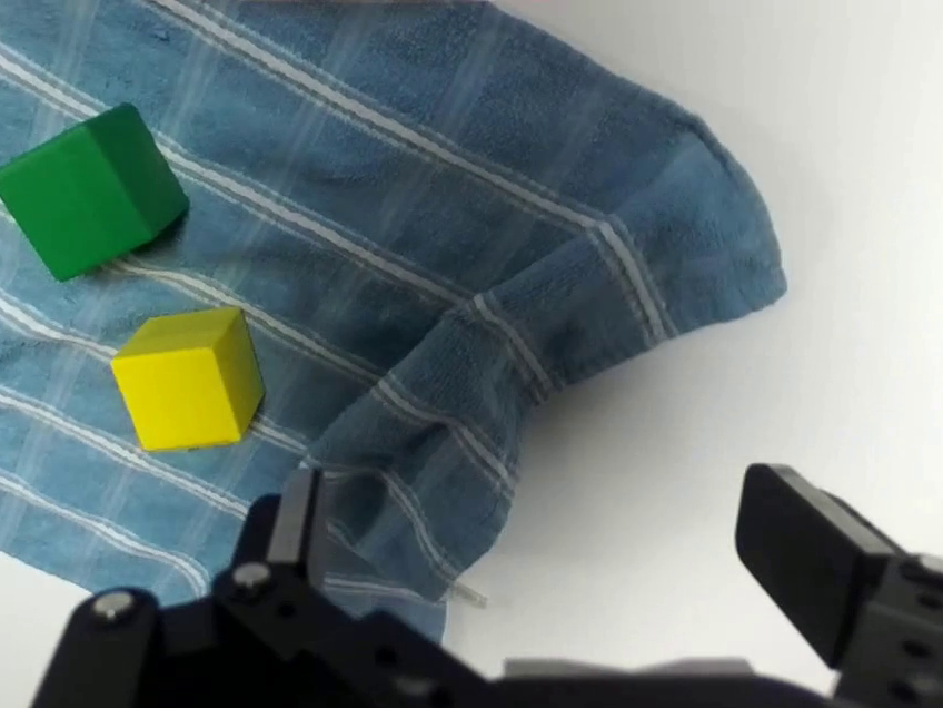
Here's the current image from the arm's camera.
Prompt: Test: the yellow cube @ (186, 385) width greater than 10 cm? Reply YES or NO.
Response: NO

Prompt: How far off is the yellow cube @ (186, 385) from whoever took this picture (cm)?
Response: 34.2 cm

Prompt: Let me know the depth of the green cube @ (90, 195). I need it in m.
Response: 0.302 m

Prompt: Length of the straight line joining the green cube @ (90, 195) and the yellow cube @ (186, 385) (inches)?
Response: 3.5 in

